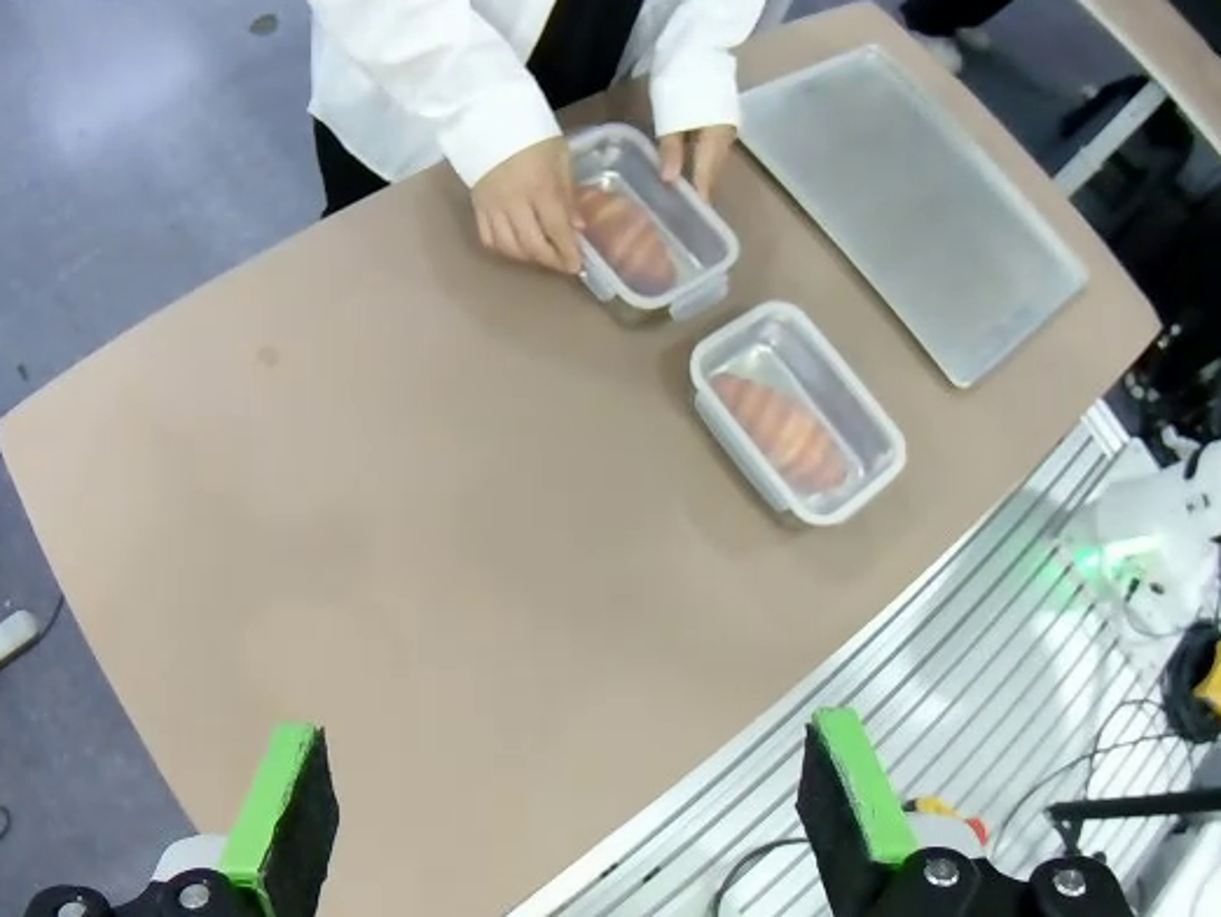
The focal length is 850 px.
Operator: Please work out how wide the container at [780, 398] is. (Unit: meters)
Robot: Around 0.196 meters.
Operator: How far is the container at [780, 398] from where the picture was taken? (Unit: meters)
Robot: Around 0.746 meters.
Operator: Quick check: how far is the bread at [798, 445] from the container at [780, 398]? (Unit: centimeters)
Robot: Around 5.2 centimeters.
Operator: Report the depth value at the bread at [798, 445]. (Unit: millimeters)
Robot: Around 720 millimeters.
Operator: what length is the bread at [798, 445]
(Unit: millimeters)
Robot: Around 129 millimeters.
